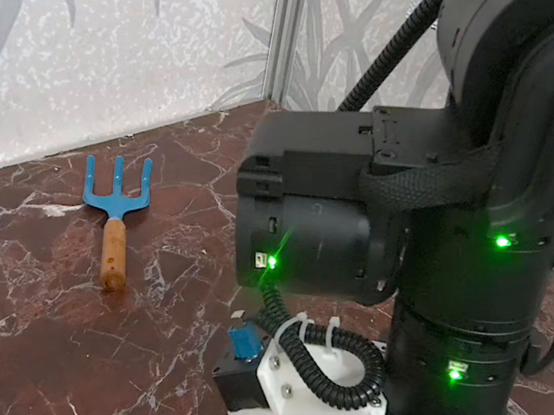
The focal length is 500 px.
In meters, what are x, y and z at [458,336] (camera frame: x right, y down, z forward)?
(0.072, 0.049, 0.204)

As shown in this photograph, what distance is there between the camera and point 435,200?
17.3 centimetres

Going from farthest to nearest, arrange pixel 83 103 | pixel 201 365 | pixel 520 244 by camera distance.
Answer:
pixel 83 103, pixel 201 365, pixel 520 244

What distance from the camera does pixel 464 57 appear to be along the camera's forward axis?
158 millimetres

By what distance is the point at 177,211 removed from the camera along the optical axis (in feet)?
1.877

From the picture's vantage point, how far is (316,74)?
880mm

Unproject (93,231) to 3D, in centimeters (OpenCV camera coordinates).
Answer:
(-19.3, 2.5, 51.5)

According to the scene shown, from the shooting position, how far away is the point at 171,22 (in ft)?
2.382

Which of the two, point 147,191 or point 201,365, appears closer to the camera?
point 201,365

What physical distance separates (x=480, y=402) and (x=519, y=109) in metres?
0.124

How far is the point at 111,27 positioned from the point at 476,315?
60.3cm

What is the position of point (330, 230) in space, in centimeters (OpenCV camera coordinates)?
(2.0, 0.9, 19.4)

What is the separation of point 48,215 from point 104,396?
0.755 ft

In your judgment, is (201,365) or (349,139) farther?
(201,365)

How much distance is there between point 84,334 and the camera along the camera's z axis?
406 mm

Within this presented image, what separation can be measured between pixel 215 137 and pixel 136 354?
1.273 feet

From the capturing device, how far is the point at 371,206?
187mm

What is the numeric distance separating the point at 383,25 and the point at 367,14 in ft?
0.107

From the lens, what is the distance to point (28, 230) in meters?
0.497

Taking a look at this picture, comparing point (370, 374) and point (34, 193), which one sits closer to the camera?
point (370, 374)

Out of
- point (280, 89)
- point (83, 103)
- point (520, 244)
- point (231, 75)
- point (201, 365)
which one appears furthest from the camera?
point (280, 89)

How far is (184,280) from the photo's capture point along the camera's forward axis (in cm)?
48.4

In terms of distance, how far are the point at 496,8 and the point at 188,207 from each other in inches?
18.43
